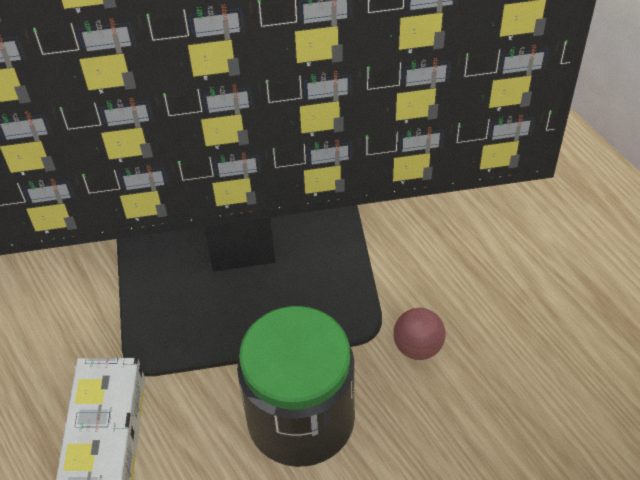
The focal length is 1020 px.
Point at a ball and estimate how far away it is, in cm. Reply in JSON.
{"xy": [419, 333], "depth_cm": 81.5}
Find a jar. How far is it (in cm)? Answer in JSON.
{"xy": [297, 385], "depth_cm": 71.3}
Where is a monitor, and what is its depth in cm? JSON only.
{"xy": [263, 143], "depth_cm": 75.6}
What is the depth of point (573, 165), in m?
0.965
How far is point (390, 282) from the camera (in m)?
0.893
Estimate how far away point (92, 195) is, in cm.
77.2
